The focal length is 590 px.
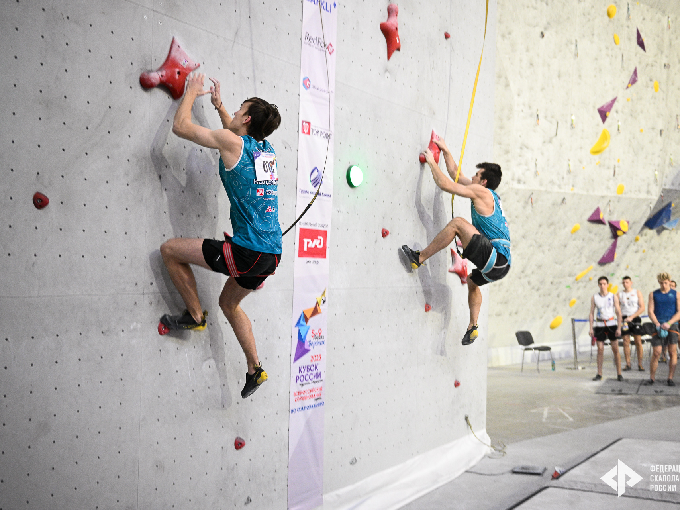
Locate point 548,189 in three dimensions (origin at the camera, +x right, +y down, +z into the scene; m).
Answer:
(3.22, -1.01, 9.17)

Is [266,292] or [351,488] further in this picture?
[351,488]

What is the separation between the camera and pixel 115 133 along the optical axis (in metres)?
2.15

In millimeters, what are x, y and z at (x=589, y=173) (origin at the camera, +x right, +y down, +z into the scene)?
(4087, -1342, 9723)

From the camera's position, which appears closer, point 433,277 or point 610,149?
point 433,277

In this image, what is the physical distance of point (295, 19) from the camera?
115 inches

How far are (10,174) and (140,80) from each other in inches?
24.8

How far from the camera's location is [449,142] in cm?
426

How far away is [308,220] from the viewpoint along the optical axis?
3.05 metres

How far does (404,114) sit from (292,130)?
1.10 m

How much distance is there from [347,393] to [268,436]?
2.13 ft

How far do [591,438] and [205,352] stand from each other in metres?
3.85

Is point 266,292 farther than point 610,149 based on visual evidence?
No

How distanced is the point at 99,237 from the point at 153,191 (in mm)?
298

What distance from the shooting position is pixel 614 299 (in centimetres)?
771

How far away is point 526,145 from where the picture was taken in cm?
887

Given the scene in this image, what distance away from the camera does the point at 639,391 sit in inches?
278

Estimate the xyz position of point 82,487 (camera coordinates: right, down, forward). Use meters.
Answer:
(-0.91, 0.82, 2.06)

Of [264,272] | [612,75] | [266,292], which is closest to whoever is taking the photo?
[264,272]

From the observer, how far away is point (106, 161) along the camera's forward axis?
2.12 m

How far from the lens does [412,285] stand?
391cm

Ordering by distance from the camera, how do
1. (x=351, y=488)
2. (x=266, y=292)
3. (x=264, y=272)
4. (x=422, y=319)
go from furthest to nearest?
(x=422, y=319), (x=351, y=488), (x=266, y=292), (x=264, y=272)

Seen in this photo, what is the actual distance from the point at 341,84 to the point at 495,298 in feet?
21.6
